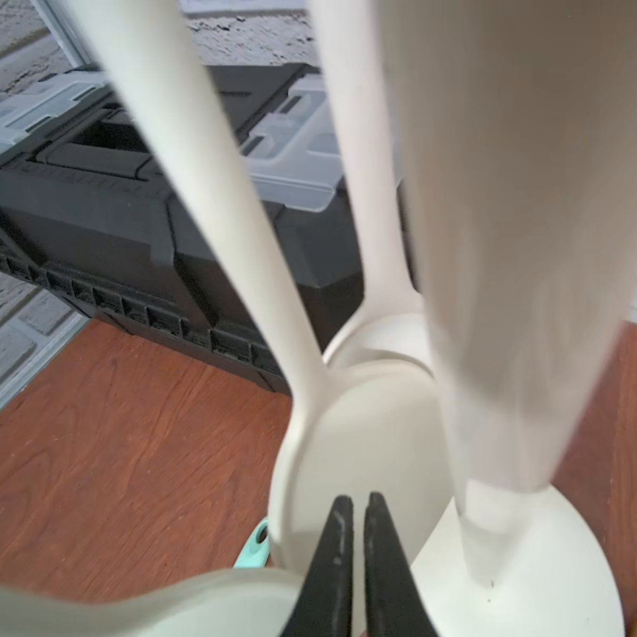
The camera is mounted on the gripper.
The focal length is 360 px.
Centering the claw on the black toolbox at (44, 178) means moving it twenty-one centimetres left and six centimetres up.
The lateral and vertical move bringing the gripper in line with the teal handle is seven centimetres left and sixteen centimetres down.
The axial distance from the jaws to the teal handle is nine centimetres.
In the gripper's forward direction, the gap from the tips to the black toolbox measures eighteen centimetres.
